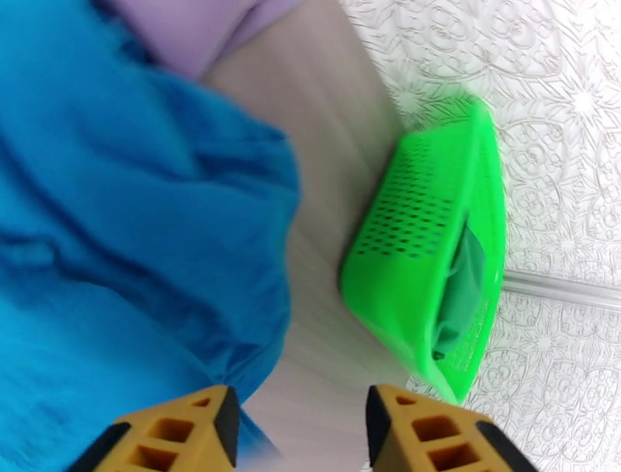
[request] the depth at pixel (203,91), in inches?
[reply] 4.9
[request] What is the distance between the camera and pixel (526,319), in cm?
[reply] 45.0
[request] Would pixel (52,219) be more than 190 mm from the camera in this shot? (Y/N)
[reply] N
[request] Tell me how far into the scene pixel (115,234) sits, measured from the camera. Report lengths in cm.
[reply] 11.7
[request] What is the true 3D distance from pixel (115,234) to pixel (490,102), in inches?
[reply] 13.3
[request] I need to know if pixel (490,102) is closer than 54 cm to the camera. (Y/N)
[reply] Y
